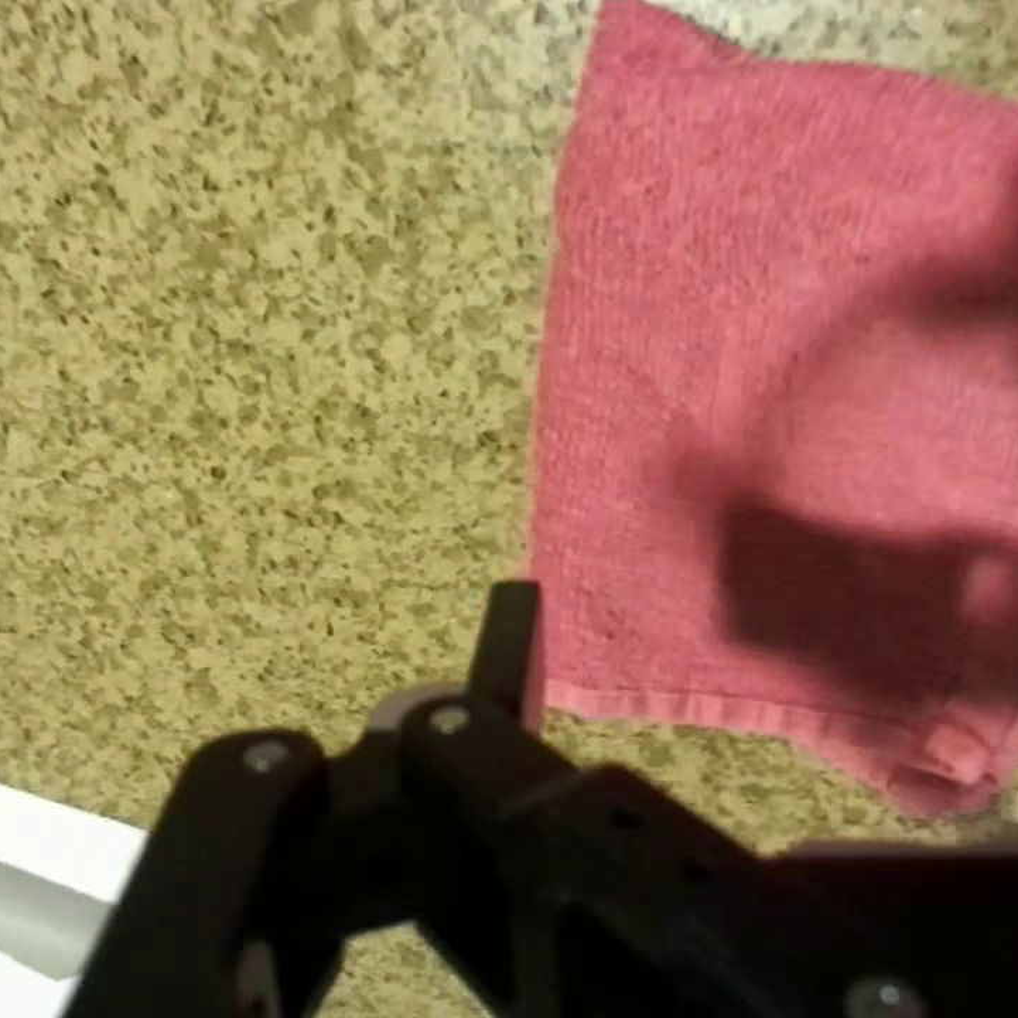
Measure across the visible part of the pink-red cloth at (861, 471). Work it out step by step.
Real size ≈ 14.8 cm
Endpoints: (784, 737), (973, 94)
Size in the image = sqrt((973 - 784)^2 + (737 - 94)^2) = 670 px
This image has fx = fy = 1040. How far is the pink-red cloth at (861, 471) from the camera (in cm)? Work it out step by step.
Depth = focal length * real size / size in the image = 1040 * 14.8 / 670 = 23.0 cm
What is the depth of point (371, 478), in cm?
27.8
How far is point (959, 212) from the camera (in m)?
0.20
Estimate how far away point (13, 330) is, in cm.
29.1
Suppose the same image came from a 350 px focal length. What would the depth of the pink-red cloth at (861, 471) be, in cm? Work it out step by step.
Depth = focal length * real size / size in the image = 350 * 14.8 / 670 = 7.7 cm
